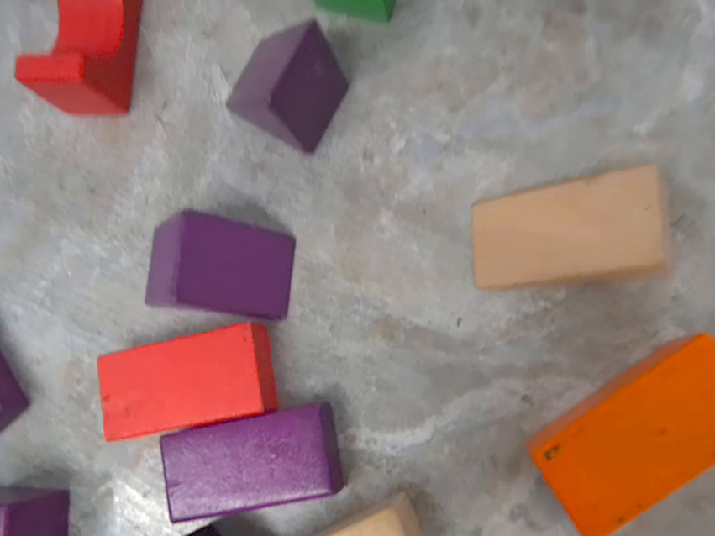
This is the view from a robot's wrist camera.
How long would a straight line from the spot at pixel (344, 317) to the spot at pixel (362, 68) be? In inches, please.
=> 3.7 inches
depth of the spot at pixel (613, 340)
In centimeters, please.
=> 19.5 centimeters
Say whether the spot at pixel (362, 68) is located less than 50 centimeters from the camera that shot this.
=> yes
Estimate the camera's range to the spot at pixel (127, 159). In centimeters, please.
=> 25.3 centimeters
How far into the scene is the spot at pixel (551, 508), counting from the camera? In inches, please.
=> 7.5 inches
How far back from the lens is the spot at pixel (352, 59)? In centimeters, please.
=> 23.6 centimeters
